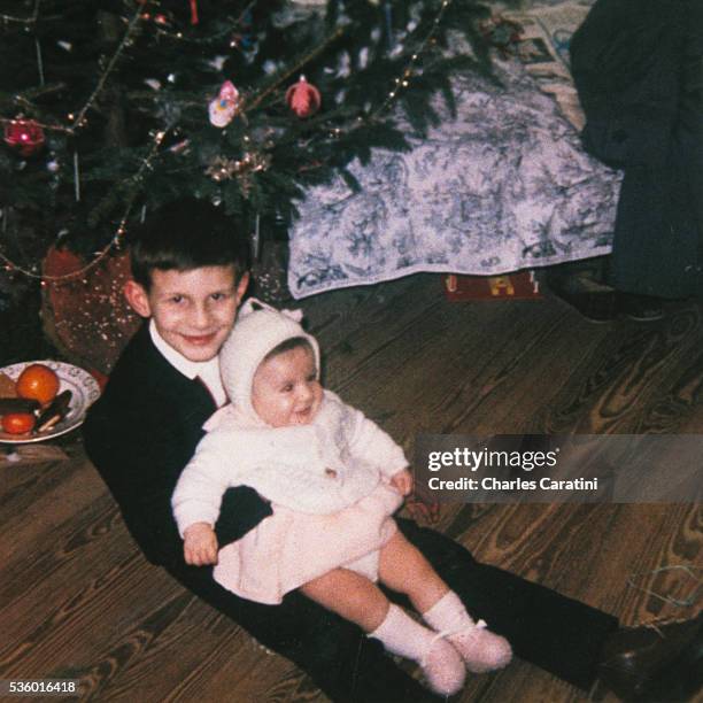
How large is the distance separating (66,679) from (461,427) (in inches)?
33.0

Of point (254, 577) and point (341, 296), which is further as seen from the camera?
point (341, 296)

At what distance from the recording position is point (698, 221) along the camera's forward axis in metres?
1.79

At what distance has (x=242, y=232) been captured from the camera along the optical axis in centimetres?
150

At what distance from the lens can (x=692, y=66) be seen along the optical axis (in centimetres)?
174

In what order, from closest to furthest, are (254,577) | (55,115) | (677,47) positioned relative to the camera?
(254,577) → (55,115) → (677,47)

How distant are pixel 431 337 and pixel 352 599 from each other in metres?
0.82

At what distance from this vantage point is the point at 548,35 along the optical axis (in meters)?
2.19

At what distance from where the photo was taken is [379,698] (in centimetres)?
111

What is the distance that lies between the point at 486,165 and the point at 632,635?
3.44 ft

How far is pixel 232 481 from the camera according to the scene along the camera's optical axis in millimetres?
1189

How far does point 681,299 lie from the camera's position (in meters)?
1.95

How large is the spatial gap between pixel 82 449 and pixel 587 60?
1.40m

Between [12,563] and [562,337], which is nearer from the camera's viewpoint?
[12,563]

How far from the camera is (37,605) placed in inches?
51.9

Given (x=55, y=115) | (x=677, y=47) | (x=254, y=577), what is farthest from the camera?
(x=677, y=47)

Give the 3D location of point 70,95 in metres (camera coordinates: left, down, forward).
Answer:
(0.51, -0.46, 1.48)

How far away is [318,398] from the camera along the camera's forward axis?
1.19 meters

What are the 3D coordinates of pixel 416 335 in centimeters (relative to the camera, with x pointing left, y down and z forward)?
(-15, -4, 189)

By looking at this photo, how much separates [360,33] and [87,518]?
101cm

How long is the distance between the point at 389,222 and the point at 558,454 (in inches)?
25.2

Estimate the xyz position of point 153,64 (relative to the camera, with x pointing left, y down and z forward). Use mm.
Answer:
(353, -511, 1448)
